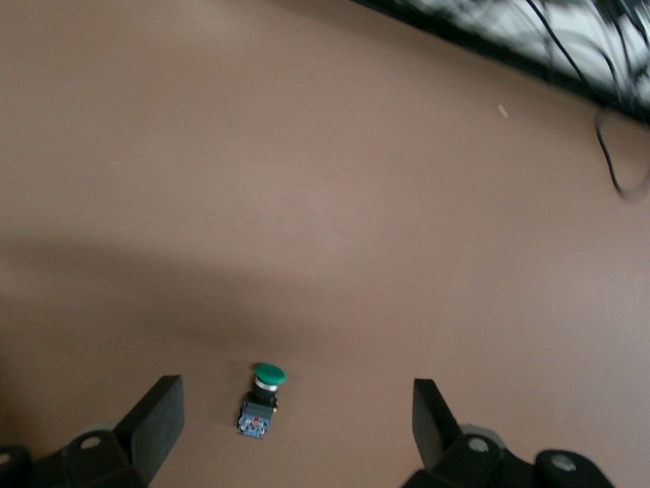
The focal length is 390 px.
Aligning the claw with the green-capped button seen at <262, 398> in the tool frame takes 0.06 meters to the left and 0.15 meters down.
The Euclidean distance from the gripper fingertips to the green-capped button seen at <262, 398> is 0.32 meters.
